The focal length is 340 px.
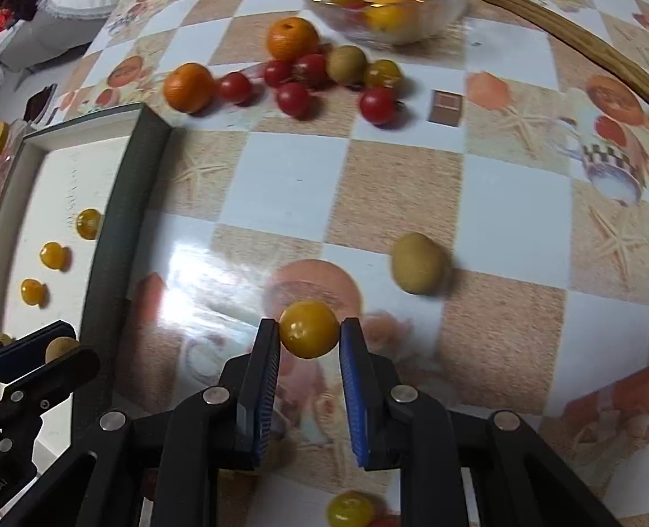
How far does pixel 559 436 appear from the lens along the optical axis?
12.8 cm

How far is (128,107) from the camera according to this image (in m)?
0.200

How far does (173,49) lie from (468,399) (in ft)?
1.165

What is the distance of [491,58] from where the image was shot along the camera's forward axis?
0.179m

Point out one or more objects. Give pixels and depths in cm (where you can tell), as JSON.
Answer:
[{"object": "yellow tomato", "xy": [309, 329], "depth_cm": 11.6}, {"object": "wooden stick", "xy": [596, 52]}]

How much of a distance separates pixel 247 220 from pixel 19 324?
25.8 cm

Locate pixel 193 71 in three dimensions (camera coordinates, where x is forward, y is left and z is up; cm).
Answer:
(19.7, 8.9, 13.2)

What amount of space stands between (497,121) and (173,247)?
0.693 ft

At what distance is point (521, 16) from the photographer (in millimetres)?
178

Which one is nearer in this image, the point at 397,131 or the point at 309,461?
the point at 309,461

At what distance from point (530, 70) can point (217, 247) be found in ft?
0.765

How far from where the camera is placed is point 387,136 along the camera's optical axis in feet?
0.604

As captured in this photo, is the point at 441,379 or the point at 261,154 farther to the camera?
the point at 261,154

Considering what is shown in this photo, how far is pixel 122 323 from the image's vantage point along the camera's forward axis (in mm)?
199

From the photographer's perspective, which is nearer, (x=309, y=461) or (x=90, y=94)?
(x=309, y=461)

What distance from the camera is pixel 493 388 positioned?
144 mm

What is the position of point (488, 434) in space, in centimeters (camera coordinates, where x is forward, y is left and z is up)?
(6.8, -4.0, -4.1)

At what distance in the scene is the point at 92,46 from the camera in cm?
31.2
